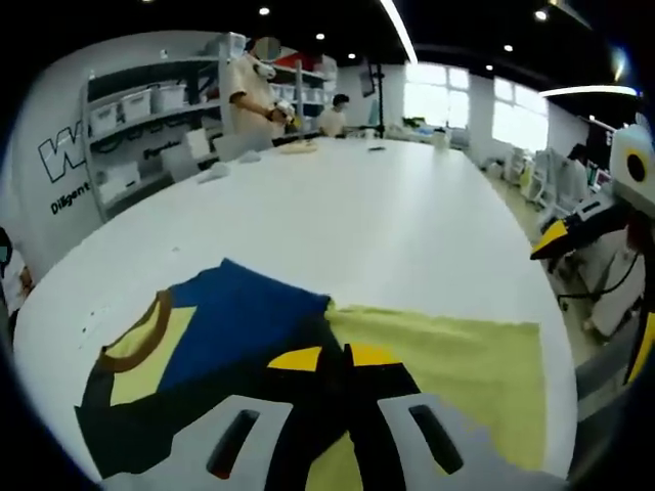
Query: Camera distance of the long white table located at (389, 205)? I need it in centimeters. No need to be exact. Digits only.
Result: 42
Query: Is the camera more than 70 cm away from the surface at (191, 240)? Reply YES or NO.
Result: NO.
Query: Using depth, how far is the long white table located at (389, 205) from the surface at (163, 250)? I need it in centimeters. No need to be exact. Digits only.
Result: 44
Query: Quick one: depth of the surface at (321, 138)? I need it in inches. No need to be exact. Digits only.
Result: 63
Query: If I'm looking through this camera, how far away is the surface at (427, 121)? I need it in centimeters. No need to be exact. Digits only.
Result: 447
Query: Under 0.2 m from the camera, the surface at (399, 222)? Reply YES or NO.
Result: NO.
